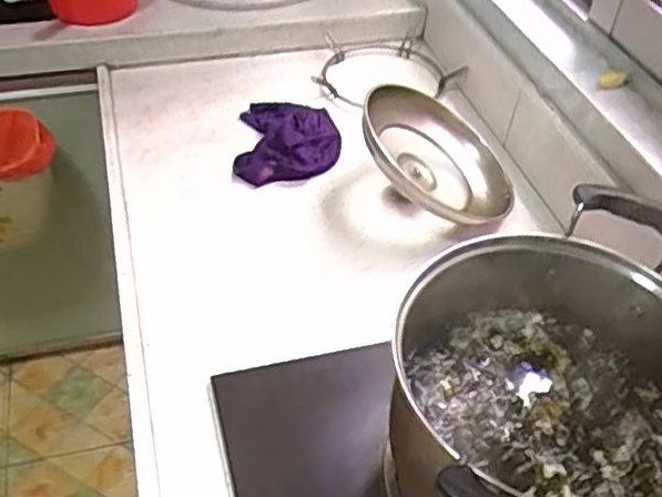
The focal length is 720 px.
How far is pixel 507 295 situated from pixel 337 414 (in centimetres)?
20.0

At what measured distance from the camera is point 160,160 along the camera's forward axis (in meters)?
1.023

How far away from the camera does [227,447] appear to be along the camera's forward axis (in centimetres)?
68.9

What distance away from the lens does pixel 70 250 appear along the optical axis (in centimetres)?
142.4

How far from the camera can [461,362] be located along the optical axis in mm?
625

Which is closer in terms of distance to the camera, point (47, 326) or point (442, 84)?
point (442, 84)

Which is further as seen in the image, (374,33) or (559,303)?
(374,33)

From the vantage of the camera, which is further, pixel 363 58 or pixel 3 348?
pixel 3 348

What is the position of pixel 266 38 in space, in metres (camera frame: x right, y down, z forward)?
(-0.109, -0.355, 1.211)

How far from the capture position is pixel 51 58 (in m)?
1.095

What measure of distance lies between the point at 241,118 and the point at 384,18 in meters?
0.302

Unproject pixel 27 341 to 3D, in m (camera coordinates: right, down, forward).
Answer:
(-0.684, 0.209, 1.599)

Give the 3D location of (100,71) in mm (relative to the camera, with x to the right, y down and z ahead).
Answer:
(-390, -299, 1206)

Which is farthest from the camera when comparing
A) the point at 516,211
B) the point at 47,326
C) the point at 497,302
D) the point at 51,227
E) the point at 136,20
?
the point at 47,326

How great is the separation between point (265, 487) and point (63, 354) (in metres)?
1.164

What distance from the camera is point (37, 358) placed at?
1.654 meters

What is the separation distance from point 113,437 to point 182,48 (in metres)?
0.852

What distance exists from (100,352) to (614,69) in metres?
1.294

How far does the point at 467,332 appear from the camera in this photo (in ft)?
2.123

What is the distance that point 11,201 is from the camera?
1125 mm

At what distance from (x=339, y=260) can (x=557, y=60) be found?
416 millimetres

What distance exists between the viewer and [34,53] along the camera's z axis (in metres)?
1.045

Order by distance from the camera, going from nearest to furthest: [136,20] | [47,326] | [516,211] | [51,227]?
1. [516,211]
2. [136,20]
3. [51,227]
4. [47,326]
